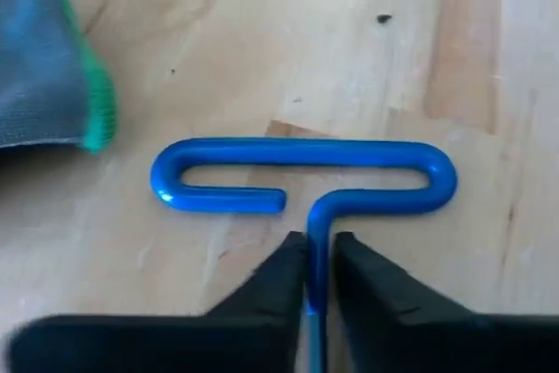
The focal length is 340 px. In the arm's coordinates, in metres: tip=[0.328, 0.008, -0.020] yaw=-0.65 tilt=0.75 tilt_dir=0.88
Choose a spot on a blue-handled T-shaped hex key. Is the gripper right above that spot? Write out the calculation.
Blue-handled T-shaped hex key: at (305, 152)
Where the gripper would land: (322, 247)
Error right in the image ≈ -0.006 m
Error up in the image ≈ 0.024 m
Image right, in the arm's axes = (cos(yaw), sin(yaw)) = (cos(-0.65), sin(-0.65)) = (0.796, -0.605)
Image up, in the arm's axes = (-sin(yaw), cos(yaw)) = (0.605, 0.796)
Move = error right × image right + error up × image up = -0.006 × (0.796, -0.605) + 0.024 × (0.605, 0.796) = (0.010, 0.023) m
Target = tip + move = (0.328, 0.008) + (0.010, 0.023) = (0.338, 0.031) m
Length of the move = √(0.010² + 0.023²) = 0.025 m
Lined up (within 0.02 m)? 0.025 ≥ 0.02, so no
